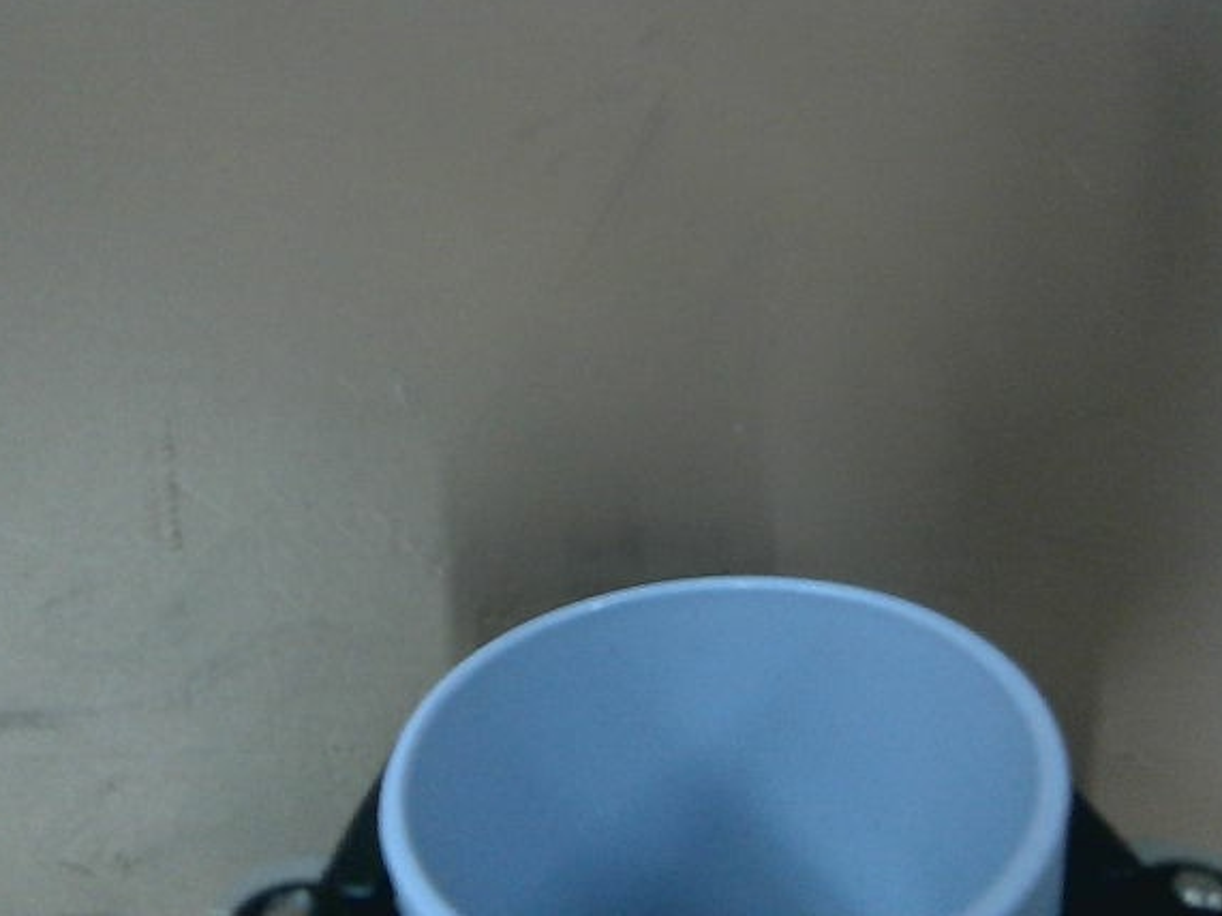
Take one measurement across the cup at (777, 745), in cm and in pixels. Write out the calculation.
Actual size: about 8.2 cm
Edge pixels: (396, 745), (1062, 745)
Size in pixels = 1062 - 396 = 666 px
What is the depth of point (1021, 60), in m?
0.154
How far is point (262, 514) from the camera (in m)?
0.158
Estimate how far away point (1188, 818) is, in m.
0.175
